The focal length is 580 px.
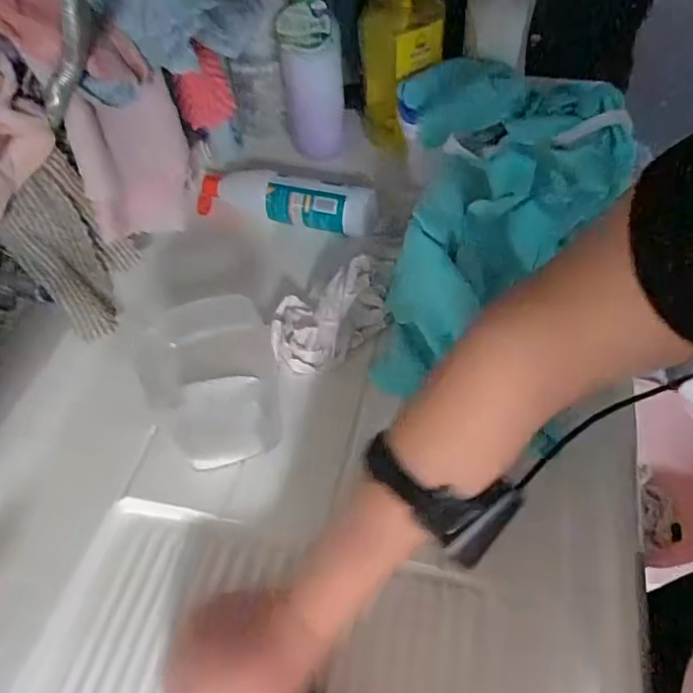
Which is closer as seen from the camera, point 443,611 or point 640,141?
point 443,611

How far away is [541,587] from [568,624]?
0.03 meters

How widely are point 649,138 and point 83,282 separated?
609mm

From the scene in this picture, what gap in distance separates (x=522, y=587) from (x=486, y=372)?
234 millimetres

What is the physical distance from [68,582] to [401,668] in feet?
0.95

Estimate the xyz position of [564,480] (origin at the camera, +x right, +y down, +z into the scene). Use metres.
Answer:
(0.183, 0.112, 0.485)

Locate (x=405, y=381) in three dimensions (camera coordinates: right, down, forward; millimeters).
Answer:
(59, 35, 580)

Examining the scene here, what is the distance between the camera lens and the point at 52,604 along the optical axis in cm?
48.5

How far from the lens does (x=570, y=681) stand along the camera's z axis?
17.57 inches

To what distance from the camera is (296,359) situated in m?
0.59

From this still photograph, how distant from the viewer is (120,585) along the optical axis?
50.4cm

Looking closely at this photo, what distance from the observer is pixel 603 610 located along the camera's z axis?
1.511 ft

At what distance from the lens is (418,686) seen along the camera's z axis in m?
0.46

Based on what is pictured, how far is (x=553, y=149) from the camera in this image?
626 millimetres

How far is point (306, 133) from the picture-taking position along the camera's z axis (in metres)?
0.84

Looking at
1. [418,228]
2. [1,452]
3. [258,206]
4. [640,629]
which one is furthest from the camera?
[258,206]

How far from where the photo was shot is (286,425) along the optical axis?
1.848 ft

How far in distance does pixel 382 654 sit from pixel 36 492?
0.33m

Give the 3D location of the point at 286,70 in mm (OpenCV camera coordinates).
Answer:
(-76, -347, 731)

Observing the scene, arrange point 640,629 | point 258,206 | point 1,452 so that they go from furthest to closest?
point 258,206 > point 1,452 > point 640,629

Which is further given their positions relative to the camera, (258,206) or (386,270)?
(258,206)

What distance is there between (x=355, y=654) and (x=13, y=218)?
18.88 inches

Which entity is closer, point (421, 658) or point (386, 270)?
point (421, 658)
